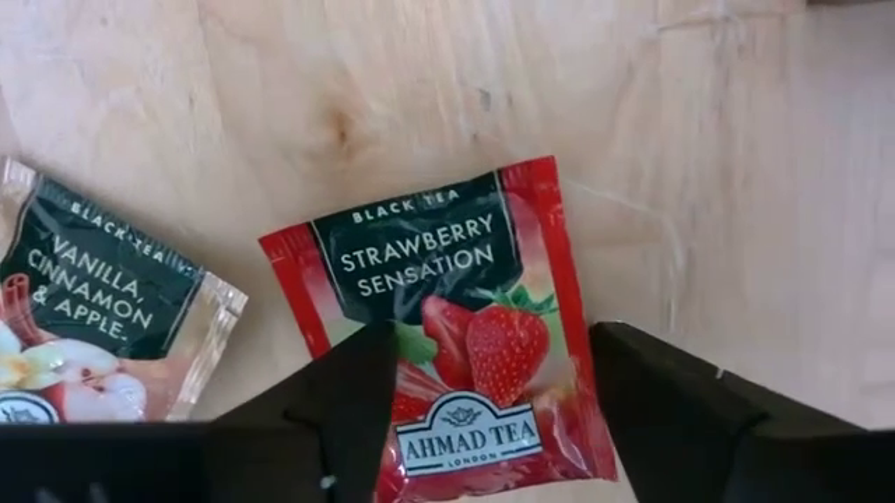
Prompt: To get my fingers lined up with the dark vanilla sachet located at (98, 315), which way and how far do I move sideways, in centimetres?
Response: 8.2 centimetres to the left.

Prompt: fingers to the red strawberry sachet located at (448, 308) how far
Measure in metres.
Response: 0.023 metres.

